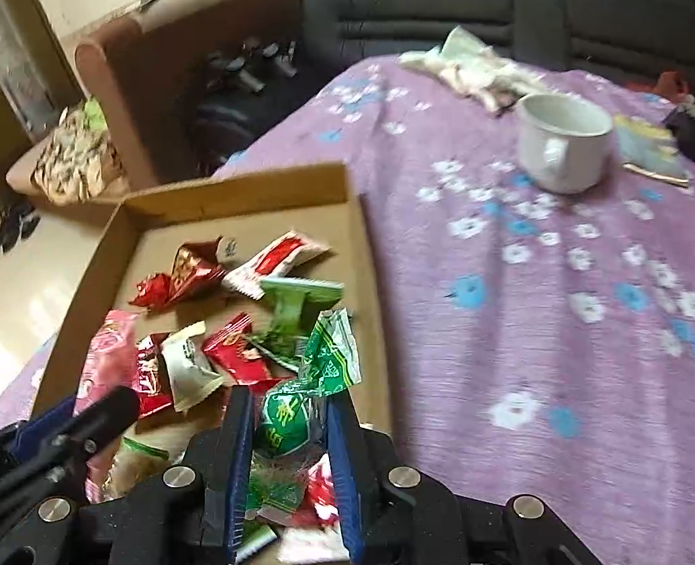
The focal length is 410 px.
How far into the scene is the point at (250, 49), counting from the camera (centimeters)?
124.0 cm
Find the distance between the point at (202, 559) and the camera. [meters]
0.061 m
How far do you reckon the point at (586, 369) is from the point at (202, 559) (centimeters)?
22.6 cm
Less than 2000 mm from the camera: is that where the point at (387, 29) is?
yes
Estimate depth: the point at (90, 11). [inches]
76.8 in
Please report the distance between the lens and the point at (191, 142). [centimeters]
130.0 cm
